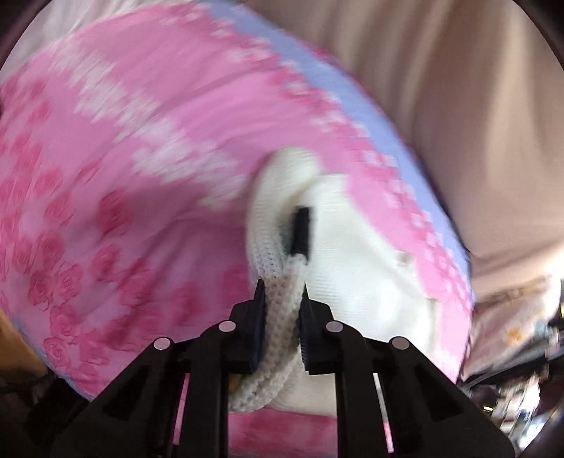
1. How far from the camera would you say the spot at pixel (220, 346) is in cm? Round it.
7
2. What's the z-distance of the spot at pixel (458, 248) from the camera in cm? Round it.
59
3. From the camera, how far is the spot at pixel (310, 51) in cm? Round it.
42
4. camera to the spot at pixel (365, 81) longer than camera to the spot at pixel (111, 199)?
Yes.
